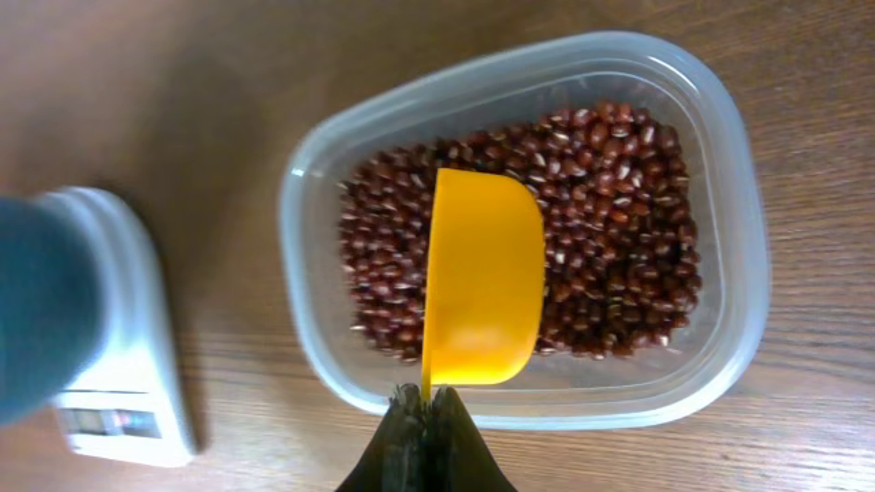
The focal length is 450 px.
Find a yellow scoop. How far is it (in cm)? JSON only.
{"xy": [484, 284], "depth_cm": 9.4}
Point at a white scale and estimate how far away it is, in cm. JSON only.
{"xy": [119, 405], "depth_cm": 34.5}
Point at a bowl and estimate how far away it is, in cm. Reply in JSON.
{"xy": [420, 108], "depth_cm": 15.4}
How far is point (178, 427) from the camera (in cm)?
32.5
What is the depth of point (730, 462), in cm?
18.2
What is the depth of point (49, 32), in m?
0.387
